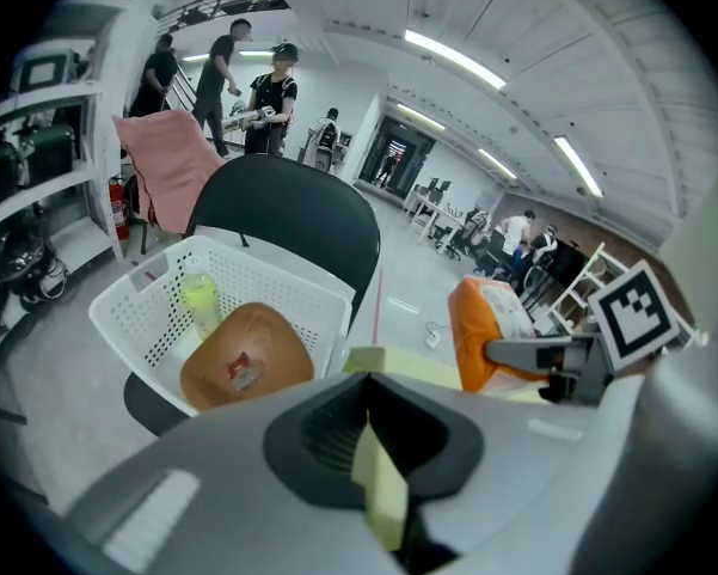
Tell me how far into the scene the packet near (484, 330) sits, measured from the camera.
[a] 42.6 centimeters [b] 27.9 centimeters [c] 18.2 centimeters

c

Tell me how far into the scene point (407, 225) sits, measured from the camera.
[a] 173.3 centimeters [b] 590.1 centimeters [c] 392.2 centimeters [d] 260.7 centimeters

c

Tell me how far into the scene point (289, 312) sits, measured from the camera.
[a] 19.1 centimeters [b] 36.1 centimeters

b

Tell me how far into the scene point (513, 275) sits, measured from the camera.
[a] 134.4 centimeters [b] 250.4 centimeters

b

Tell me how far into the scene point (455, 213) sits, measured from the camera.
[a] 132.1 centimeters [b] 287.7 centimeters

b

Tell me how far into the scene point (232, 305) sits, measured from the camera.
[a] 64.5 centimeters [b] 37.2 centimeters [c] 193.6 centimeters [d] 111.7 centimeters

b

